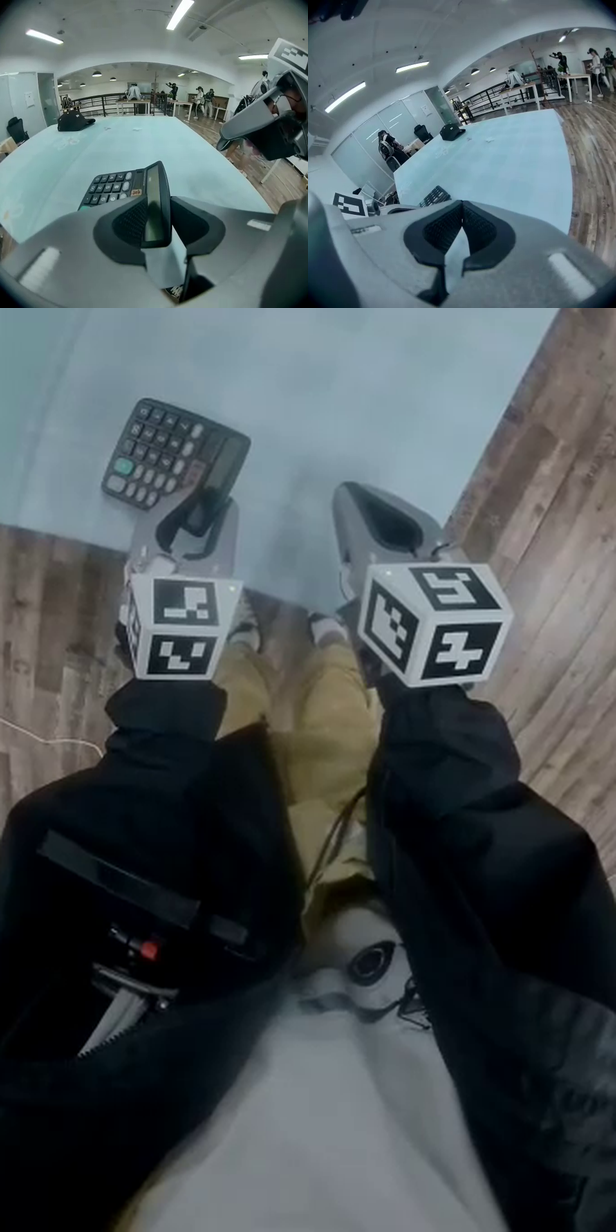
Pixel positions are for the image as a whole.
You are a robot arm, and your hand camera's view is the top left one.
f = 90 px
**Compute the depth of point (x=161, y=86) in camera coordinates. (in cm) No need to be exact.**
486 centimeters

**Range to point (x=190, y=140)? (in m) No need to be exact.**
0.36 meters

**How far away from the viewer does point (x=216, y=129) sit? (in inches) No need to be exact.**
118 inches

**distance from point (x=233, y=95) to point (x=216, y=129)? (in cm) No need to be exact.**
289 centimeters

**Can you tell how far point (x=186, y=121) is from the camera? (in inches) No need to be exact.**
138 inches

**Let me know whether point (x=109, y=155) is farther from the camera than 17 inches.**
nope

